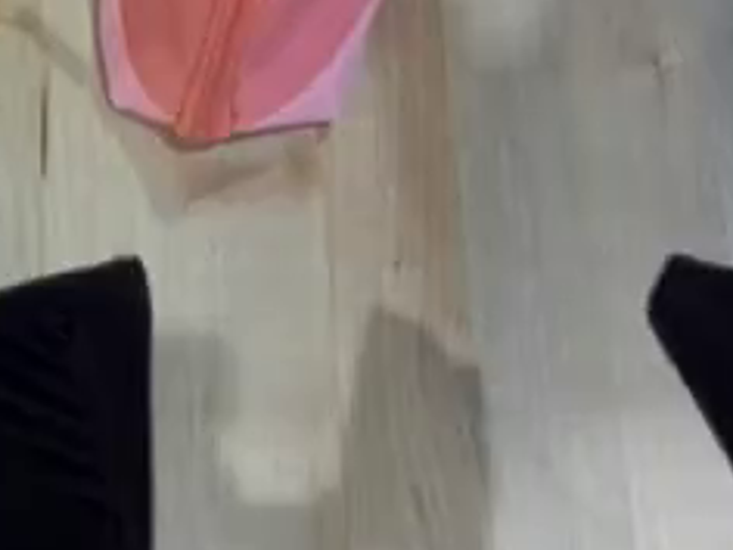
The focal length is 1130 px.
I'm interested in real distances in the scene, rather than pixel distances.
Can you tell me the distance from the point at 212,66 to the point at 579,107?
0.144 meters

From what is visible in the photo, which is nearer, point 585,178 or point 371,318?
point 371,318

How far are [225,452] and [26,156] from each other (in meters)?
0.112

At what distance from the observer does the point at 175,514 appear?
344mm

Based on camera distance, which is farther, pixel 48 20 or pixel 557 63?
pixel 557 63

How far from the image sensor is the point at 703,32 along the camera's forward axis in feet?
1.379

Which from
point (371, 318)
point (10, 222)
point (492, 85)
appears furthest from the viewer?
point (492, 85)

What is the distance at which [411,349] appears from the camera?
373mm

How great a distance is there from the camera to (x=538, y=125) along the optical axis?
39.8 centimetres

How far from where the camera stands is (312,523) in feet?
1.164

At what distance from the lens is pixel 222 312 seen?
0.357 metres

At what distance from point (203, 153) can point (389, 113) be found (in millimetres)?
65

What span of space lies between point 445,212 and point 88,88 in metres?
0.124

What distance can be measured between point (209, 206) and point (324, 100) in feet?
0.163

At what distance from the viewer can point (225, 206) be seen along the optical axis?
36.3cm

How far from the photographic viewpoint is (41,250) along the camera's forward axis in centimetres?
34.4

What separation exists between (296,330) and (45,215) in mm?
88

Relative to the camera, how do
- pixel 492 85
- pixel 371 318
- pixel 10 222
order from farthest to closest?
pixel 492 85
pixel 371 318
pixel 10 222

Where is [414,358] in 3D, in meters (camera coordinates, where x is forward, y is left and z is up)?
(0.372, -0.014, -0.026)

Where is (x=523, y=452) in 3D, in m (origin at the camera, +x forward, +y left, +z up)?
(0.377, -0.048, -0.055)

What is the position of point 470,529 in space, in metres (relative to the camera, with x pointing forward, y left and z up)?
(0.368, -0.030, -0.078)

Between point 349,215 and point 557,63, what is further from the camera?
point 557,63

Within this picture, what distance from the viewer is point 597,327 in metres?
0.391
